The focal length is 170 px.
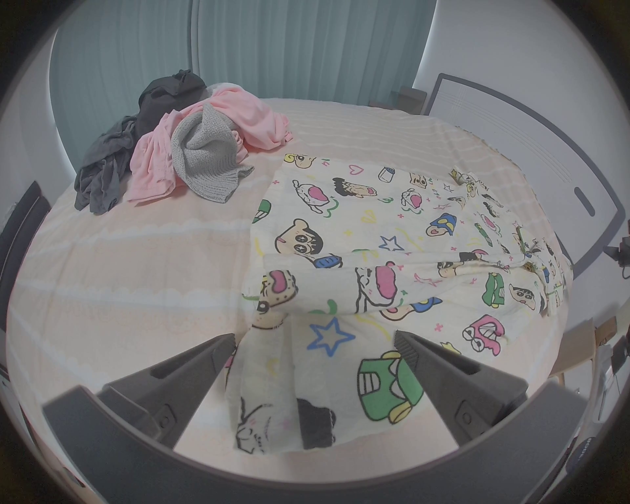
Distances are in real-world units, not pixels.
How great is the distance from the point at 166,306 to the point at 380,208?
0.23 meters

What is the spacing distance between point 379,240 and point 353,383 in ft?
0.41

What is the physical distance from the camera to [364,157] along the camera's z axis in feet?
0.96

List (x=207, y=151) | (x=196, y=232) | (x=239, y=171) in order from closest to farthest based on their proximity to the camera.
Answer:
1. (x=196, y=232)
2. (x=207, y=151)
3. (x=239, y=171)

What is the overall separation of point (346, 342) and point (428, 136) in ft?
2.78

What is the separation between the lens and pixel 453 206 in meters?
0.21

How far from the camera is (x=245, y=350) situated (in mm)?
92

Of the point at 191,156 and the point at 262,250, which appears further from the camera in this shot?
the point at 191,156

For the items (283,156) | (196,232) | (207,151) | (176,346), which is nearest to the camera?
(176,346)

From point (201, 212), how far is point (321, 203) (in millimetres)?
135

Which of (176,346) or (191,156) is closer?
(176,346)

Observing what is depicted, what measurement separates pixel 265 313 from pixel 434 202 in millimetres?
266

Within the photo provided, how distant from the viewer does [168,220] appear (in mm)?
153

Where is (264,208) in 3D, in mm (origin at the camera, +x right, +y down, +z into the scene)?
(-50, -44, 163)

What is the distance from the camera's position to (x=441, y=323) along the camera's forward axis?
0.375 ft

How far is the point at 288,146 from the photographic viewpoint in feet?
0.94

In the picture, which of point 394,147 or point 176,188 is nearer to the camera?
point 176,188

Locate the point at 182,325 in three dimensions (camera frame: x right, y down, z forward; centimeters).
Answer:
(-9.5, 5.3, 9.8)

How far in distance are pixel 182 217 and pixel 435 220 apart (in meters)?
0.30

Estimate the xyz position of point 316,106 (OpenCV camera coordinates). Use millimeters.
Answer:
(8, -696, 660)

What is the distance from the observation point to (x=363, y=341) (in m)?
0.10

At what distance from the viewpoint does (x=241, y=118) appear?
0.668ft

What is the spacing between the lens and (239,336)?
10.1 centimetres
